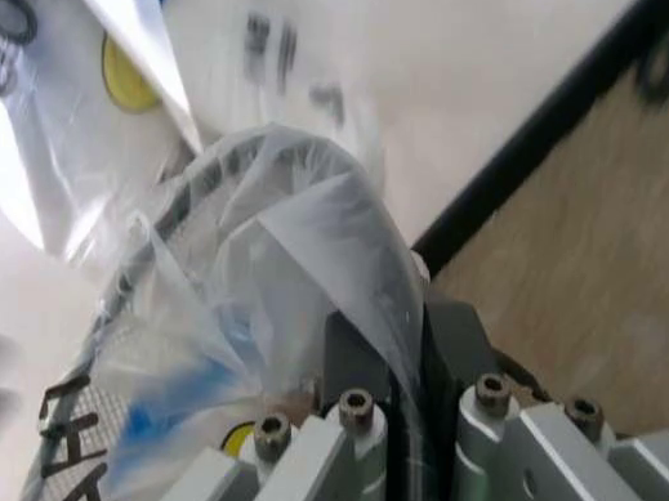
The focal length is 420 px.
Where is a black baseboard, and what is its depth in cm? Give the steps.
Position in the image: (535, 129)
Edges: (544, 102), (571, 127)
Size in the image = sqrt((571 - 544)^2 + (127 - 102)^2) = 37 px
Physical size: about 4.2 cm
Distance = focal length * physical size / size in the image = 420 * 4.2 / 37 = 47.7 cm
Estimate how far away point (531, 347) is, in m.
0.419
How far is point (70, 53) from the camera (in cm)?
29.9
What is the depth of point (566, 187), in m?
0.453
